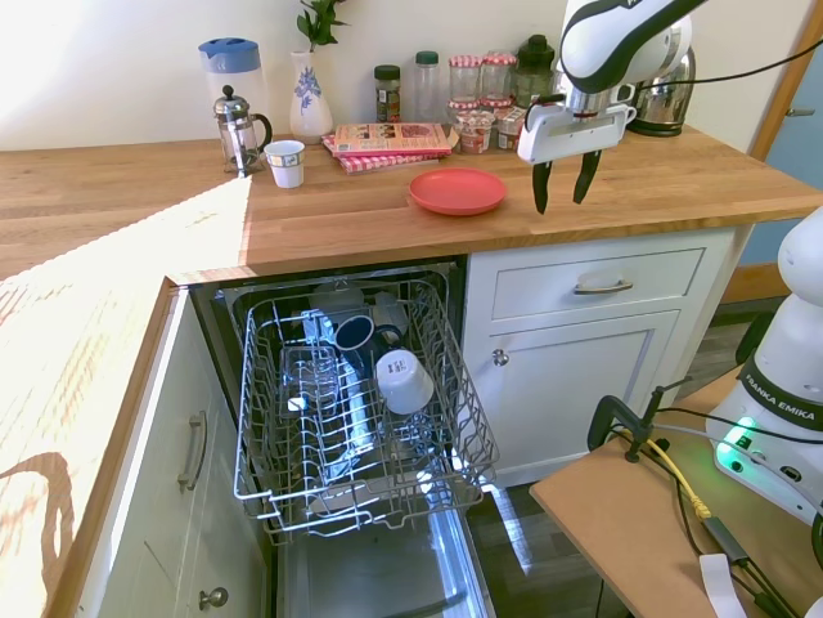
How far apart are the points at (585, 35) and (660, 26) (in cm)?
8.3
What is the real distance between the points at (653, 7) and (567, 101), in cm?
21.5
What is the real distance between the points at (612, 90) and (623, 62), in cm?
17.3
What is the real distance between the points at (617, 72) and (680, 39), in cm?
11.2
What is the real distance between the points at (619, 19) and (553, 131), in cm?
21.3
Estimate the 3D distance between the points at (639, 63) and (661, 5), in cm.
8.6
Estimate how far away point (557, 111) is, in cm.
76.2
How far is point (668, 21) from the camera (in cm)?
54.4
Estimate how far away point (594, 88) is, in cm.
63.2
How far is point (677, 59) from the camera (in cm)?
65.9
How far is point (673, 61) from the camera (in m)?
0.656
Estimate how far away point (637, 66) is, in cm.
62.2
